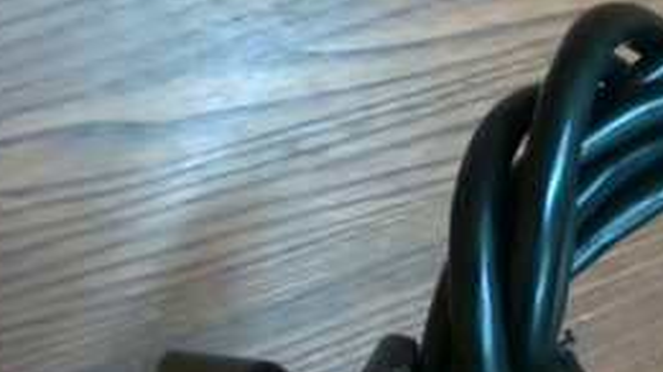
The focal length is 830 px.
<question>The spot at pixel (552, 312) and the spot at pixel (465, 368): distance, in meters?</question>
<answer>0.010</answer>
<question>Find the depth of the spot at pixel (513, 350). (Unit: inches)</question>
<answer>3.3</answer>
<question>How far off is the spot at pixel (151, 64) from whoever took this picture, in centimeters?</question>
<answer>25.8</answer>
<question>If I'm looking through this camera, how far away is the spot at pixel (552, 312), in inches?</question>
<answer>3.3</answer>
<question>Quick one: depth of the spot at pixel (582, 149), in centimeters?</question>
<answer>8.7</answer>
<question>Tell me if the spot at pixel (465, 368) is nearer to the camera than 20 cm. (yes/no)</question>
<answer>Yes</answer>
